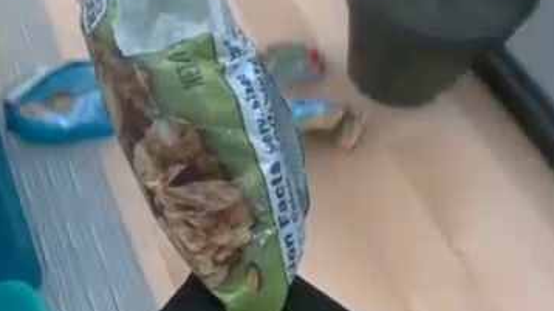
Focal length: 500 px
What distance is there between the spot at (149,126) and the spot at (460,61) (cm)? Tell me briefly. Looks like 31.1 cm.
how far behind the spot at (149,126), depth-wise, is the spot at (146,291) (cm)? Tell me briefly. About 24.3 cm further away.
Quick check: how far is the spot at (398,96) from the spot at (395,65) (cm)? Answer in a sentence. The distance is about 3.5 cm.
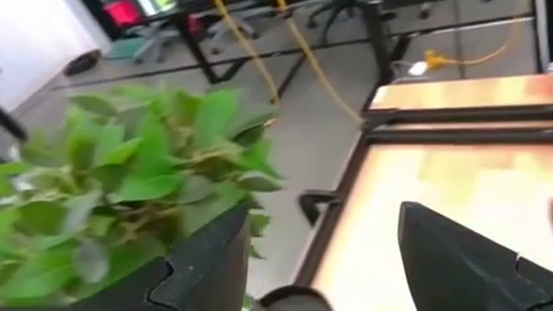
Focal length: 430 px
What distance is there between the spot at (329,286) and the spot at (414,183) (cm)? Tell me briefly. Looks like 22.5 cm.
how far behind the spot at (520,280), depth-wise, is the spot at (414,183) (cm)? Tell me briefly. About 63.7 cm further away.
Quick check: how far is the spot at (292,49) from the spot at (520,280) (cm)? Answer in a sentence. The distance is about 388.5 cm.
